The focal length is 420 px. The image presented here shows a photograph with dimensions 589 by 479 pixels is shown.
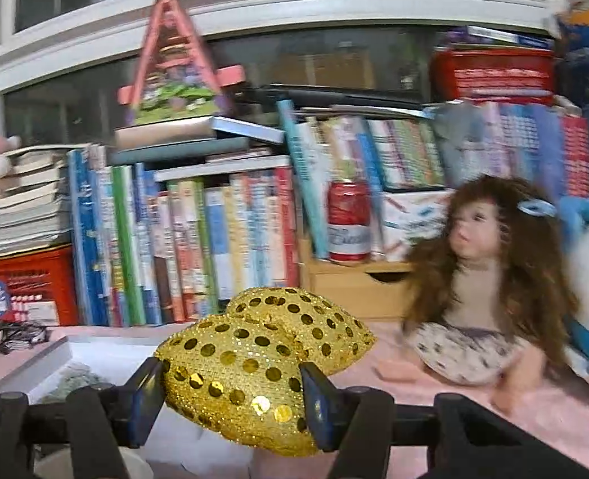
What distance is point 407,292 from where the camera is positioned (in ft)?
1.906

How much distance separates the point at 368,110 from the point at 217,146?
0.757 feet

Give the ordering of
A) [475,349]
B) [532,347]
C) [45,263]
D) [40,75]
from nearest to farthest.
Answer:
[532,347], [475,349], [45,263], [40,75]

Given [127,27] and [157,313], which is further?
[127,27]

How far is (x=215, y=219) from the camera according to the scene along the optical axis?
63.0cm

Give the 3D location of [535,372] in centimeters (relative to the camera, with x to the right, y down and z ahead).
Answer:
(23.6, 11.9, 33.9)

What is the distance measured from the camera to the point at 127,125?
64.3 cm

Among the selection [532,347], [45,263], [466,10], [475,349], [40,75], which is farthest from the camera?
[40,75]

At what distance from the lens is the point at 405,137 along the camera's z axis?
61.4 centimetres

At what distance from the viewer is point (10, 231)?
0.563 m

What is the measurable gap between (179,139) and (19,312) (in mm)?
403

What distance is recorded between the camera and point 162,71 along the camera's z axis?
64.9 cm

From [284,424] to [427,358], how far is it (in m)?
0.332

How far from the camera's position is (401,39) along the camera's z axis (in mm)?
766

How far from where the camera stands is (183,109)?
642mm

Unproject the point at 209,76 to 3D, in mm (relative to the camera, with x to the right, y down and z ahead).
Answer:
(-130, -266, 633)

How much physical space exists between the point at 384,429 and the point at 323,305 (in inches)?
4.59

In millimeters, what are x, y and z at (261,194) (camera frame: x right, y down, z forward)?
(-47, -66, 609)

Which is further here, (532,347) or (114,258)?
(114,258)

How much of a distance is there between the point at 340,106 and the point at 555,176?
1.184ft

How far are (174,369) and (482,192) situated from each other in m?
0.402

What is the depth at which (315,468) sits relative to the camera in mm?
288
